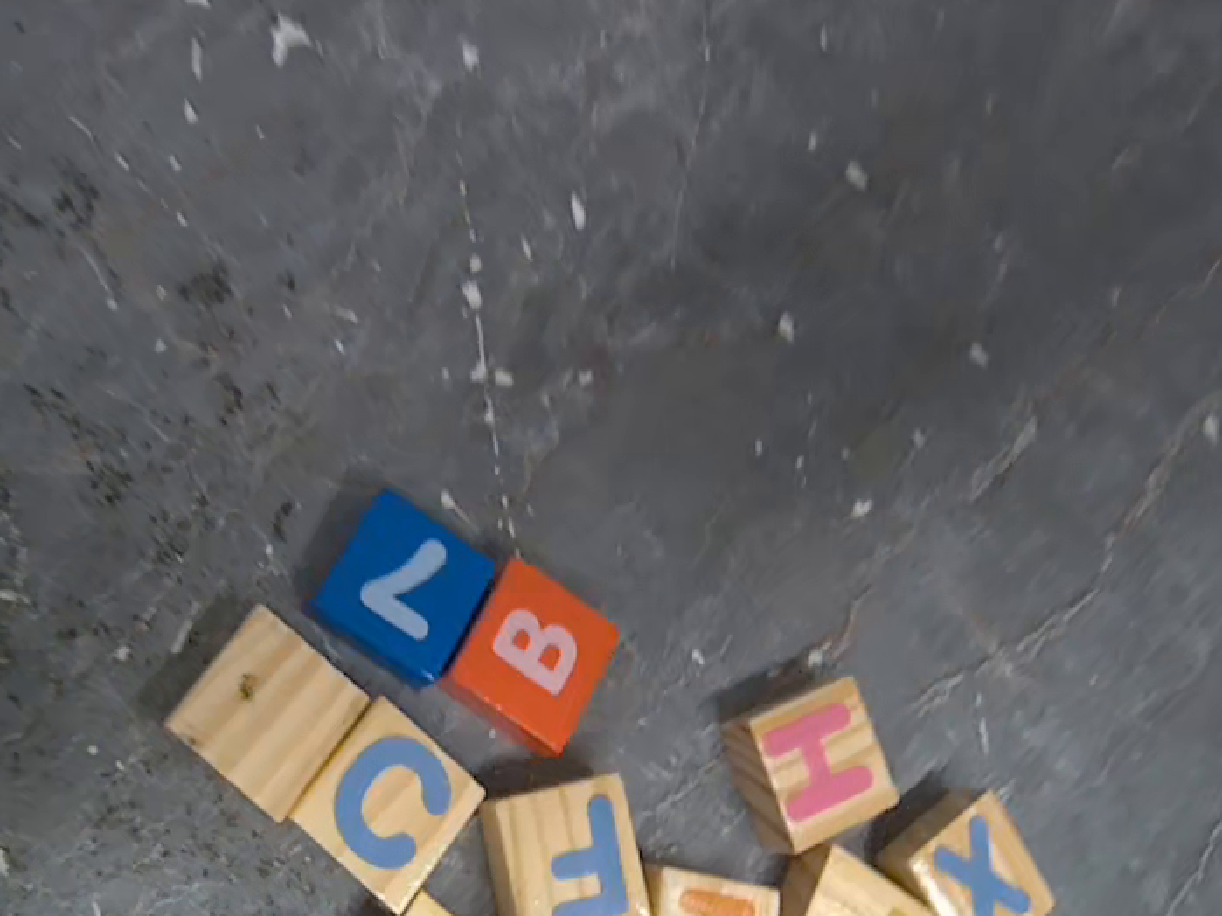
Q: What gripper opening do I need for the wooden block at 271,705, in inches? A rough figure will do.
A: 1 inch
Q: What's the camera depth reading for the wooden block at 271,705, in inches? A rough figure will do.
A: 9 inches
